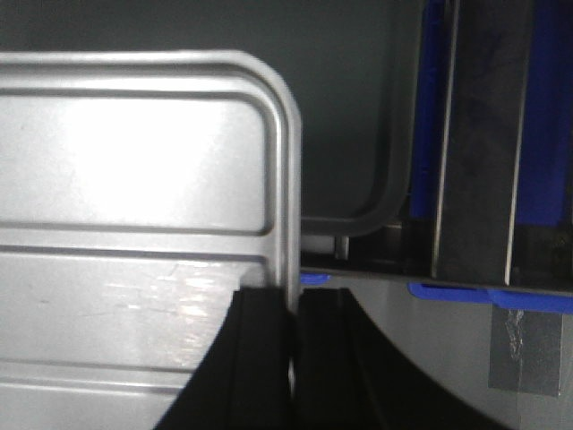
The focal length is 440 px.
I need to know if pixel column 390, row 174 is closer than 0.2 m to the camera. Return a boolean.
false
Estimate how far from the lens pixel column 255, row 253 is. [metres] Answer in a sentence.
In camera coordinates, pixel column 255, row 253 has a depth of 0.126 m.
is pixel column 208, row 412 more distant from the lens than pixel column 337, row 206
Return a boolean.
false
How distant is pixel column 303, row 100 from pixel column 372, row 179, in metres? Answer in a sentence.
The Euclidean distance from pixel column 372, row 179 to pixel column 303, row 100 measures 0.062 m.
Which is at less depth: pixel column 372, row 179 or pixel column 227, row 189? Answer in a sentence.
Comparing how far pixel column 372, row 179 and pixel column 227, row 189 are from the camera, the nearer is pixel column 227, row 189.
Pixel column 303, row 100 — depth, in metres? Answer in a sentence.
The distance from the camera to pixel column 303, row 100 is 0.263 m.
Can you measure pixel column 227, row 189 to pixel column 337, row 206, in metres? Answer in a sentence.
Pixel column 227, row 189 and pixel column 337, row 206 sit about 0.139 m from each other.
